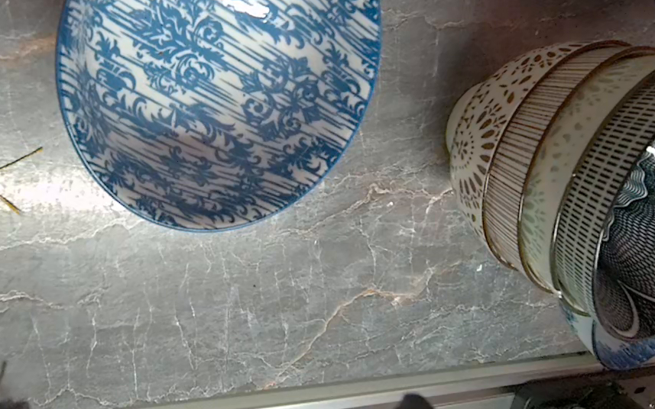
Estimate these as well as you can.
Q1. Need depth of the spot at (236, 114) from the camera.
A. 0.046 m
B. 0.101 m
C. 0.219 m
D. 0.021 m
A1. C

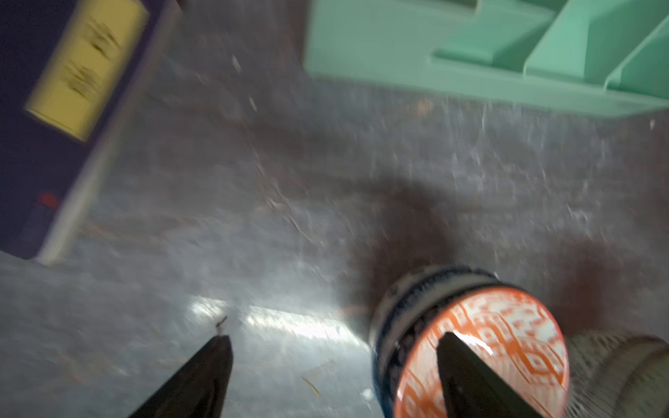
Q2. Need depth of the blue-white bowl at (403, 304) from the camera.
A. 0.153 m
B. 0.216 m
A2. A

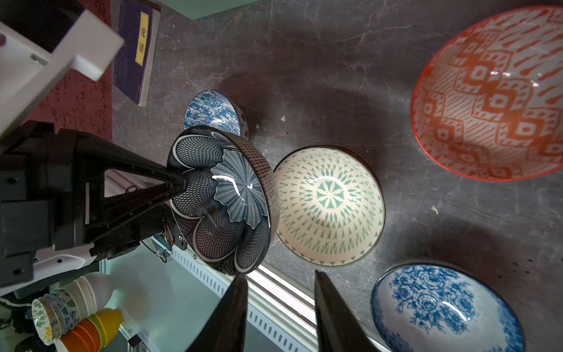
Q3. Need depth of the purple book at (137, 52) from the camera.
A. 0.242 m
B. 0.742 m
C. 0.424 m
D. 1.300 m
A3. C

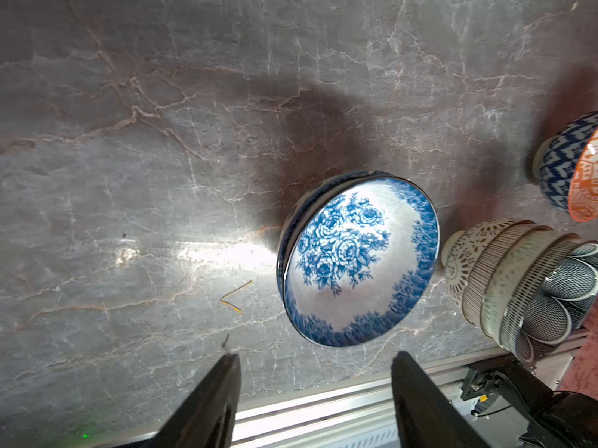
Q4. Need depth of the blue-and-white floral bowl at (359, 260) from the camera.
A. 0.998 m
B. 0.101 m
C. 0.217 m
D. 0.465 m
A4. C

